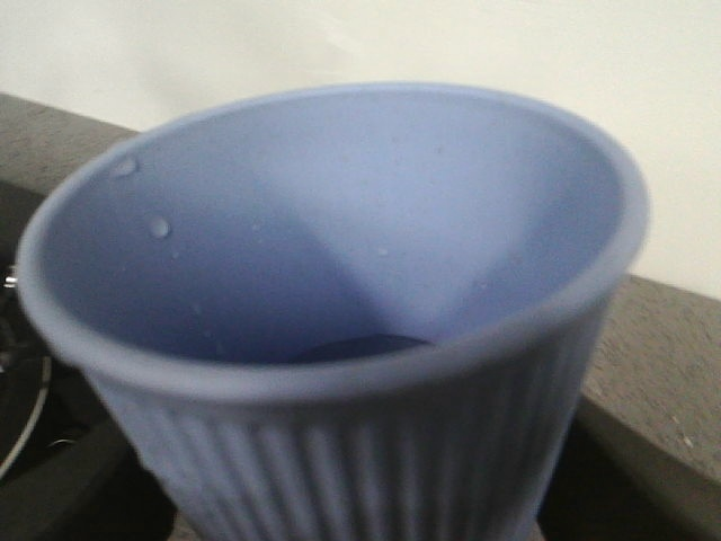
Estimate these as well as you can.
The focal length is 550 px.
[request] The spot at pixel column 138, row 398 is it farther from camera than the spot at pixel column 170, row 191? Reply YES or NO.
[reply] NO
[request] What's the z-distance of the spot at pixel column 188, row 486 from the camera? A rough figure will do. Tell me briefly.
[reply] 74mm, roughly.
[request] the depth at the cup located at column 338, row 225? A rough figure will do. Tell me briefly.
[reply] 128mm or so.
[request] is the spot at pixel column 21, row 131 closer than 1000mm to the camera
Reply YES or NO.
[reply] YES
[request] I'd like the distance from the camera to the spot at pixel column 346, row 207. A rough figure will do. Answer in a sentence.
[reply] It's 126mm away.
